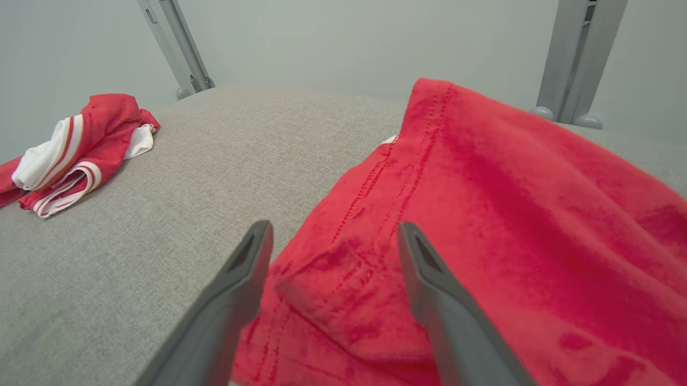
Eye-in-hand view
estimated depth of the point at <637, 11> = 39.9 cm.
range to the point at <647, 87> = 43.6 cm.
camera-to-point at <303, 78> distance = 80.3 cm.
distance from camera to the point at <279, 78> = 85.1 cm.
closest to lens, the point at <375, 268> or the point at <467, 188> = The point at <375, 268>.
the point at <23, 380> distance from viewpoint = 16.5 cm.
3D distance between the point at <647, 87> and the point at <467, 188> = 48.3 cm.
